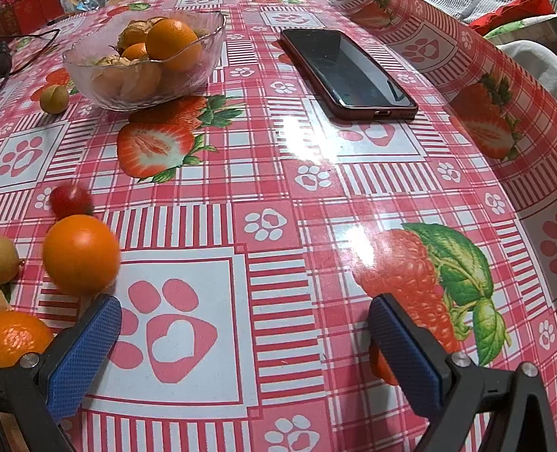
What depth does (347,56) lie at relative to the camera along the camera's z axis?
0.227m

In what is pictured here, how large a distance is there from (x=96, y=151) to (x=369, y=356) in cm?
18.5

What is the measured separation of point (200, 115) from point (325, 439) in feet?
0.616

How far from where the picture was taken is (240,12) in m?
0.317

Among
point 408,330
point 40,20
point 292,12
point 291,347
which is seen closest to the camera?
point 408,330

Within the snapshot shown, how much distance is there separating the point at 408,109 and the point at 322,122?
69mm

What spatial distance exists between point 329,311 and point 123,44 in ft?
0.761

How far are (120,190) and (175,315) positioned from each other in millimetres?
76

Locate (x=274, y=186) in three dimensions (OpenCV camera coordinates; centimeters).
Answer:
(-0.2, -2.0, 14.7)

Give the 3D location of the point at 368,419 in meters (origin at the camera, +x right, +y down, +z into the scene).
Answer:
(0.036, 0.074, 0.090)

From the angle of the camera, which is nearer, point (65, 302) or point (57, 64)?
point (65, 302)

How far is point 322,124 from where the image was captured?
0.181 m

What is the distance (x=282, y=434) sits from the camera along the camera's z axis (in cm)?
8.6

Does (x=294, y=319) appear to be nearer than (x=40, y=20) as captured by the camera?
Yes

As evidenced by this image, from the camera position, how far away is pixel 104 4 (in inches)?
21.22

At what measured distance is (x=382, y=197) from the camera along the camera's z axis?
0.490ft

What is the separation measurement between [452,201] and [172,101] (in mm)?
196

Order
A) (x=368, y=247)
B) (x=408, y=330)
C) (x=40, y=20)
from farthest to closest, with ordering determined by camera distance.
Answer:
1. (x=40, y=20)
2. (x=368, y=247)
3. (x=408, y=330)

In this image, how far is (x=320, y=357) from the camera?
103mm

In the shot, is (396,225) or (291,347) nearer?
(291,347)

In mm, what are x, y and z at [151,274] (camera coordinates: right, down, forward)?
(-53, 21, 114)

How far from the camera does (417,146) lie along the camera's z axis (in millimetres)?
178

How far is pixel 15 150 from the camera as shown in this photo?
0.493ft
